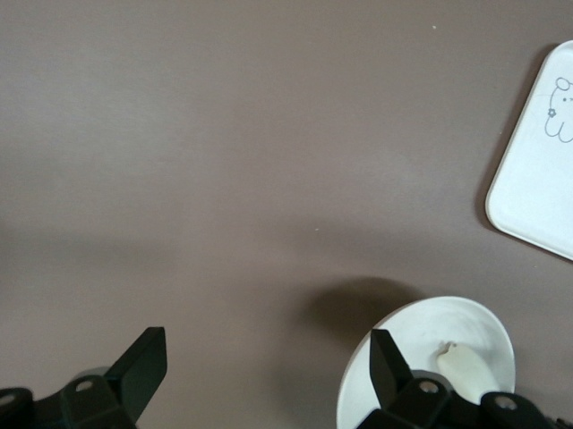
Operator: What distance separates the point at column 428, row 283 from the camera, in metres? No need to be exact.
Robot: Roughly 0.39m.
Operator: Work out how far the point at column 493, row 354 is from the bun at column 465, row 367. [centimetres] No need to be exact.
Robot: Roughly 4cm.
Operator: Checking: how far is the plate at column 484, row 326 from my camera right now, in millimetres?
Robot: Roughly 382mm.
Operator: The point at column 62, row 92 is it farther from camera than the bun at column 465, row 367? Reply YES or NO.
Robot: NO.
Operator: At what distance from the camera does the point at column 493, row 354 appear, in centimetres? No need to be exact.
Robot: Roughly 39cm.
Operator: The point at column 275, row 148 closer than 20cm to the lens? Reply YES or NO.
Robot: NO.
